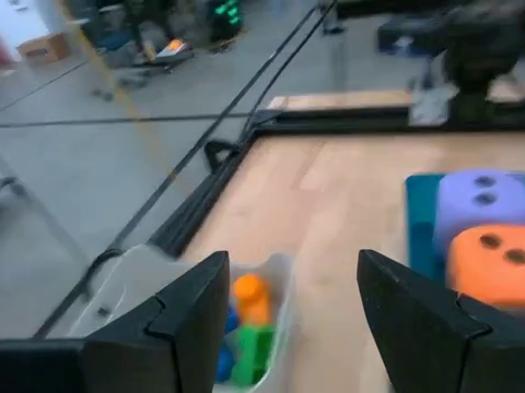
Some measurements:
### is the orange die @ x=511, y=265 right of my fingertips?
yep

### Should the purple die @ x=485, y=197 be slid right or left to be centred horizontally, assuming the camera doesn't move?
left

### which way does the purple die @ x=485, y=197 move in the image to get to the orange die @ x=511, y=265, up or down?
down

